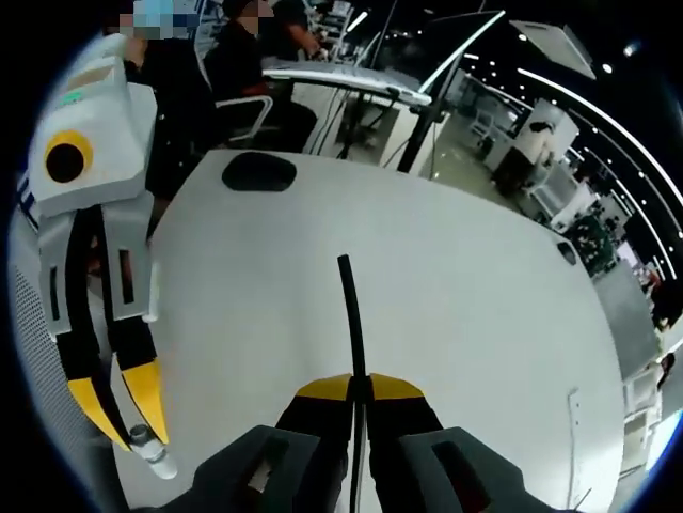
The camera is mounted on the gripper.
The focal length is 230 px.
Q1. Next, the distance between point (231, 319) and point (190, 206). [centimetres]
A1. ~15.9 cm.

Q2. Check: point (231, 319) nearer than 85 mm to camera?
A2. No.

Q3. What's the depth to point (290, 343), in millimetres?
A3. ~167 mm.

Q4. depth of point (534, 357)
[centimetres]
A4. ~21.9 cm.

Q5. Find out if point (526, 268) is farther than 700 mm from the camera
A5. No.

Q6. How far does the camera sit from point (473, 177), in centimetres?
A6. ~262.2 cm.

